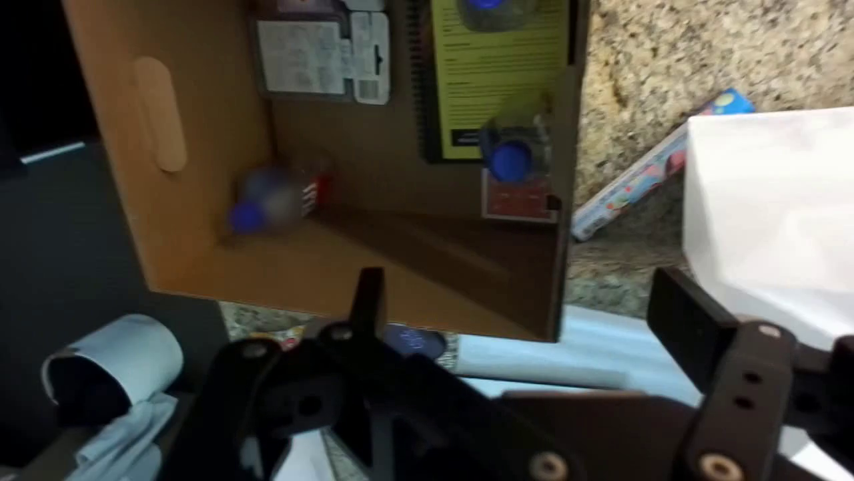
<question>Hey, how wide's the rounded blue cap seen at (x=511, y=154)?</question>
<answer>~3.2 centimetres</answer>
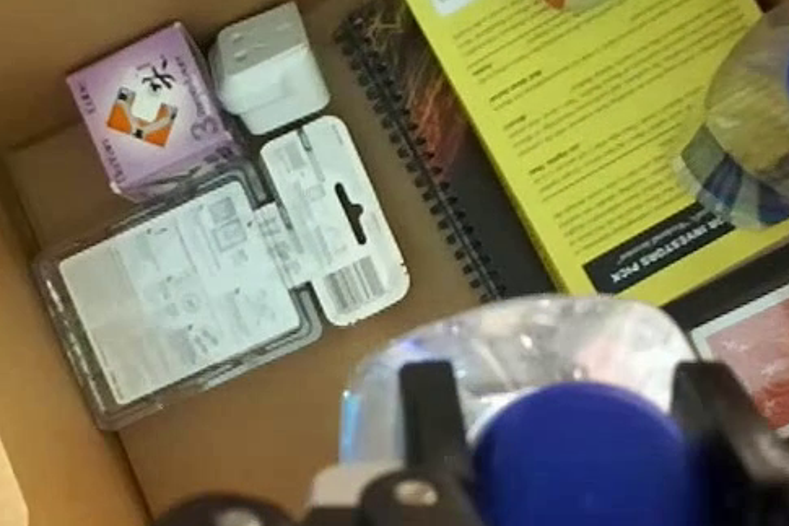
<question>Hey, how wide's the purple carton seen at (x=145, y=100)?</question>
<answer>~6.0 centimetres</answer>
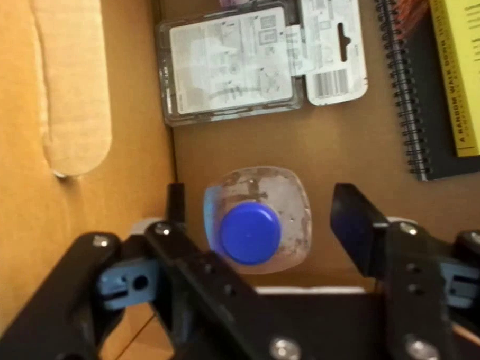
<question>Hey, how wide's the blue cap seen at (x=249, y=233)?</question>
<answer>~3.0 centimetres</answer>
